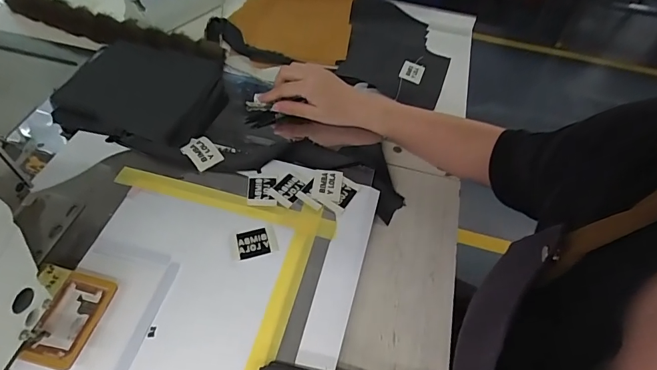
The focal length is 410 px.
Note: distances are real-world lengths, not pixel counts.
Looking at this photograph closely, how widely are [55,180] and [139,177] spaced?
9.7 cm

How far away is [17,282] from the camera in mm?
277

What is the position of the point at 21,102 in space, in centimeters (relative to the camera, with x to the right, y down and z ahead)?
(-49.4, -13.3, 65.7)

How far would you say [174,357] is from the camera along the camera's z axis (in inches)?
14.59

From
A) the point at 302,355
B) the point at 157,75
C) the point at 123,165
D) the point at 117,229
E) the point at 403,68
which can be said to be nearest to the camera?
the point at 302,355

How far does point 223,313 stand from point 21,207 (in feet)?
0.76

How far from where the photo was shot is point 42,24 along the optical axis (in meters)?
0.67

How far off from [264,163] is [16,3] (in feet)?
1.73

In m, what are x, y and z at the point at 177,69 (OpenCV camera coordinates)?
(-0.221, -0.170, 0.599)

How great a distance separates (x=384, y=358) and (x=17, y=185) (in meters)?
0.41

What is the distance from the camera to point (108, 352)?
36.8 centimetres

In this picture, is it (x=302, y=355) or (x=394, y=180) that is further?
(x=394, y=180)

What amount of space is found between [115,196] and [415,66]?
512 mm

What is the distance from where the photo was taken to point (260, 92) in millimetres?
597

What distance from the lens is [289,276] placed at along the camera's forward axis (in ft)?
1.41

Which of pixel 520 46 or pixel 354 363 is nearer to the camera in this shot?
pixel 354 363

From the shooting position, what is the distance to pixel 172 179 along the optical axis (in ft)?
1.59

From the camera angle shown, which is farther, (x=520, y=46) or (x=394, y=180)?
(x=520, y=46)

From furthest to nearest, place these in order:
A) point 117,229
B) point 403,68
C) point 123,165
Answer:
1. point 403,68
2. point 123,165
3. point 117,229

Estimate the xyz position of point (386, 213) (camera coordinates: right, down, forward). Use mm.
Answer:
(73, 35, 507)

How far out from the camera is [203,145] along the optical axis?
20.13 inches

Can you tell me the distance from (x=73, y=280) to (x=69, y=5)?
1.656 ft

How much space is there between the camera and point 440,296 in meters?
0.45
